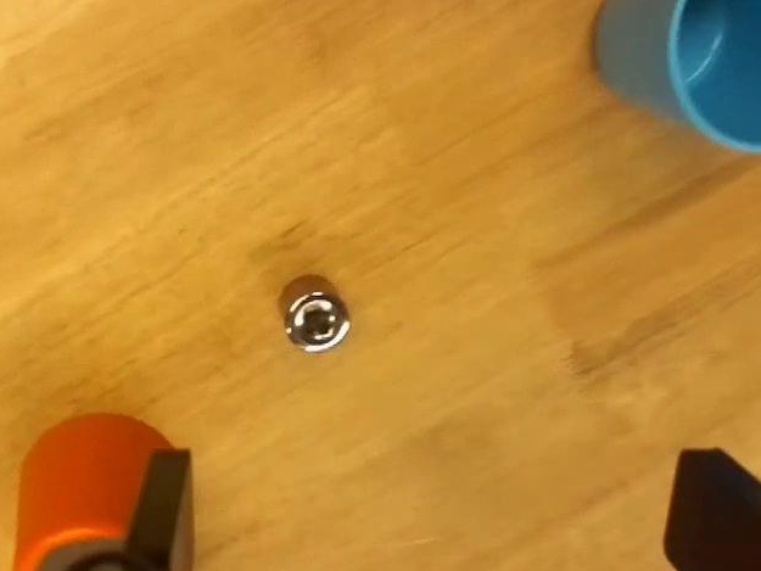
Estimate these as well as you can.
Q: If this photo were rotated 180 degrees, would the blue cup at (743, 29) end up right of centre?
1) no
2) yes
A: 1)
Q: Is a right pan the correct fix for the blue cup at (743, 29) being off-centre?
1) yes
2) no
A: 1)
